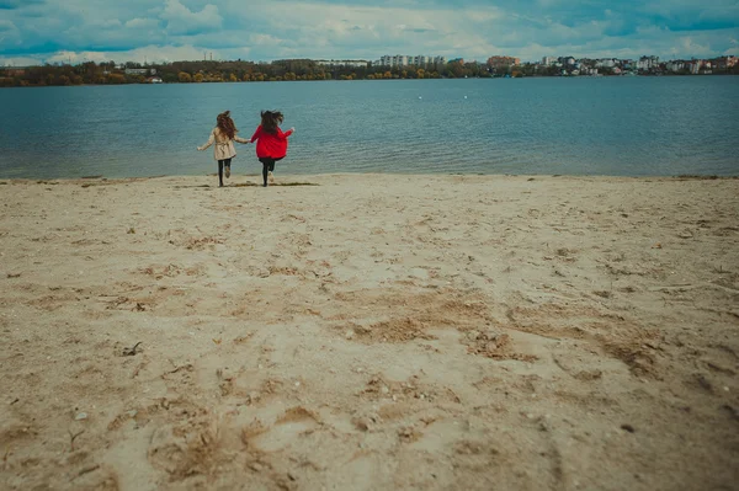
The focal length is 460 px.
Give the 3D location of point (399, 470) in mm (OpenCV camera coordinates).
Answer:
(204, 1523, 3105)

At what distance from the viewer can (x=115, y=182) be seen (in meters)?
17.2

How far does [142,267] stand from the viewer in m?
6.73

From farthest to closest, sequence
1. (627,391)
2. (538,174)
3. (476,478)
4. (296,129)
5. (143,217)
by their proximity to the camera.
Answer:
(296,129) → (538,174) → (143,217) → (627,391) → (476,478)

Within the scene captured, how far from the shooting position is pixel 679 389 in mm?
3730

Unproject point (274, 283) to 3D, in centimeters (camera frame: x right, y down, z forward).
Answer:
(-128, 51, 614)

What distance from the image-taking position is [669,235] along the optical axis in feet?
25.1

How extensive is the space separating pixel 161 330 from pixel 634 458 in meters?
4.49

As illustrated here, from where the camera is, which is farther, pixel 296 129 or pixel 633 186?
pixel 296 129

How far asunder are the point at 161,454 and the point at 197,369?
1.07 meters

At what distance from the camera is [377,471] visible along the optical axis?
10.2 feet

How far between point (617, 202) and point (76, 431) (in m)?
10.9

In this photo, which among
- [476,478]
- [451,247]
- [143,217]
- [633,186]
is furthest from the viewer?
[633,186]

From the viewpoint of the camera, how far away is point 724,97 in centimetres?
7144

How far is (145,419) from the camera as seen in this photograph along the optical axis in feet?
12.0

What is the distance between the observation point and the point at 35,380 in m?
4.13

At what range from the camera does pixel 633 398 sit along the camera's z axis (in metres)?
3.71

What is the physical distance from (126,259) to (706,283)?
8036 millimetres

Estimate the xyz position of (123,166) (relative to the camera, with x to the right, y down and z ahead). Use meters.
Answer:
(-12.36, -3.96, 23.11)

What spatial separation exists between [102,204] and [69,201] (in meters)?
1.44

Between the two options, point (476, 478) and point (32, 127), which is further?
point (32, 127)

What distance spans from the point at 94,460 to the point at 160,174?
20.1 meters

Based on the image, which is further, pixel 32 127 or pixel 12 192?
pixel 32 127
